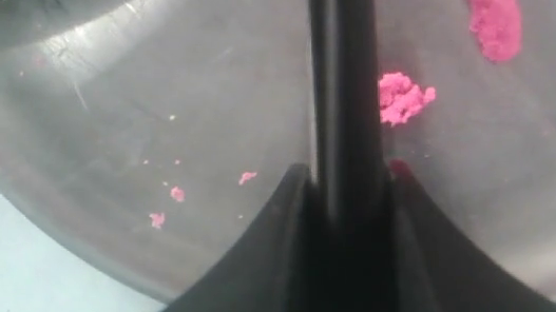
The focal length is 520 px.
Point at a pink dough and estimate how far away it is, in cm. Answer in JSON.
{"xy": [496, 25], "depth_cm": 14.2}
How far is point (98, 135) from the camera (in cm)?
14.4
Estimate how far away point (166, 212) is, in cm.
14.3
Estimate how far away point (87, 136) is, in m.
0.143
